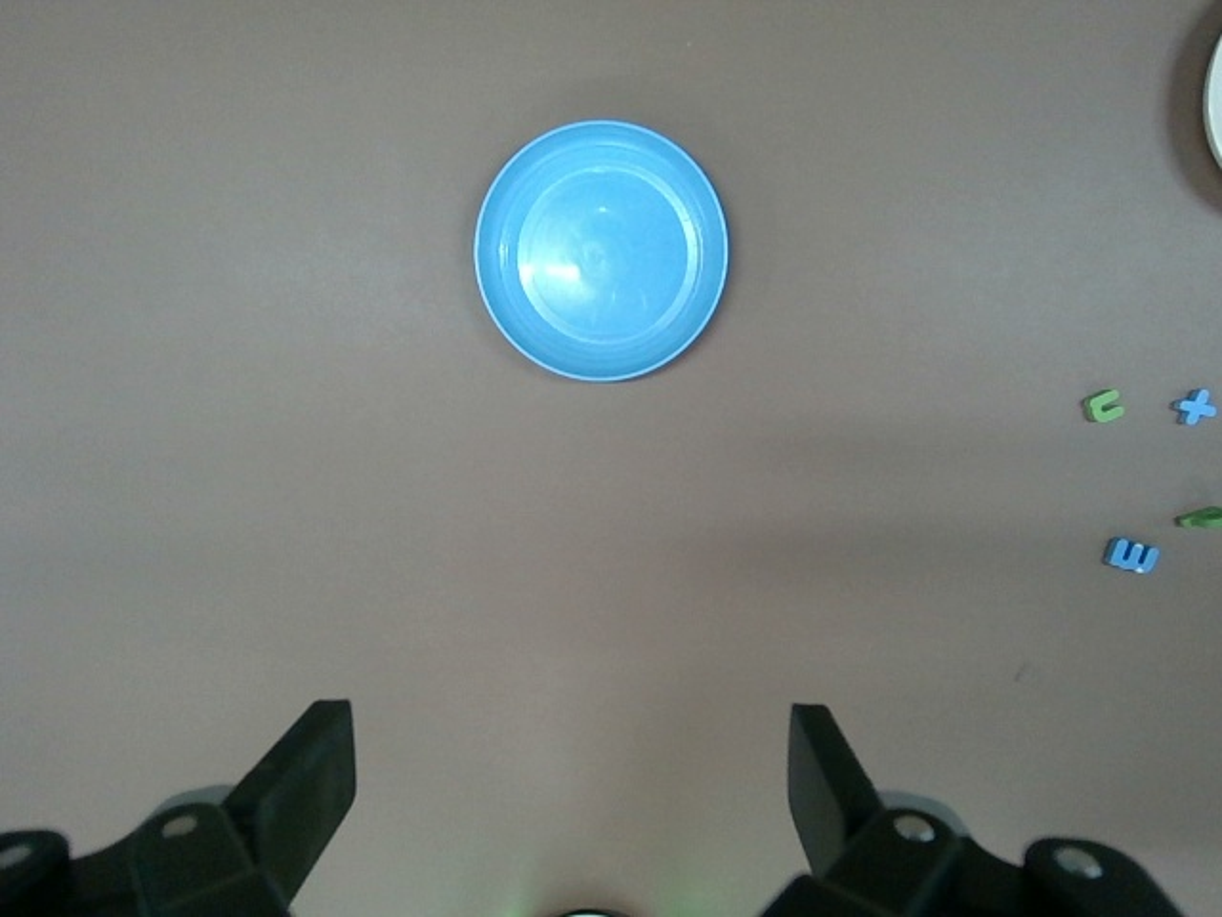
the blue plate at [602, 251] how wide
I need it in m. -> about 0.204 m
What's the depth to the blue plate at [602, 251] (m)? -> about 0.598 m
